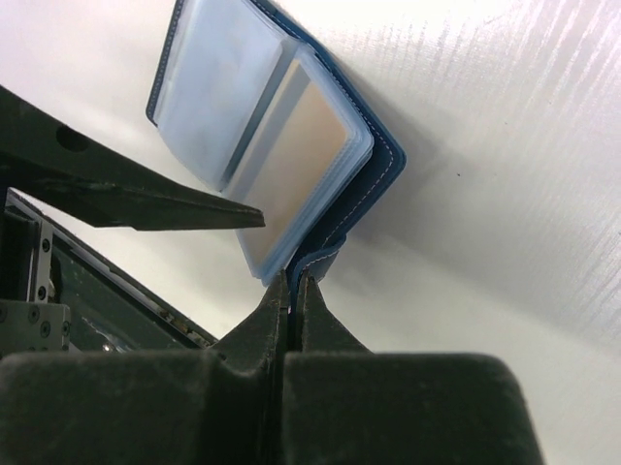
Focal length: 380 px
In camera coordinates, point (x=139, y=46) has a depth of 23 cm.
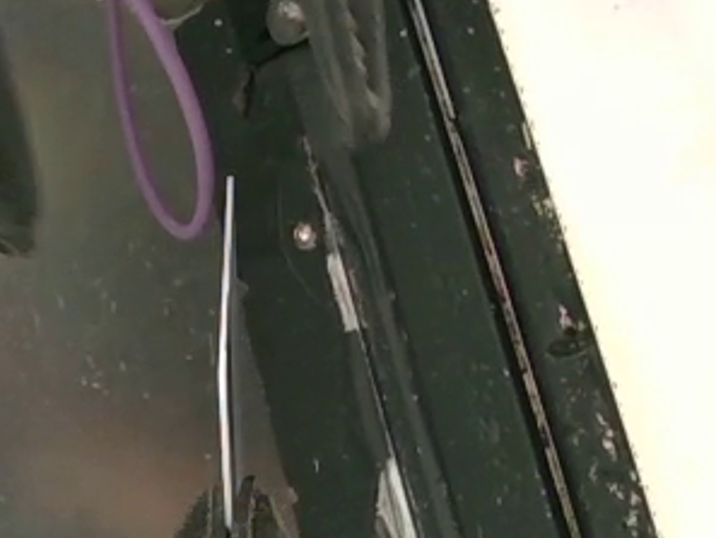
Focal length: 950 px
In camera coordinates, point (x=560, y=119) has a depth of 37 cm.
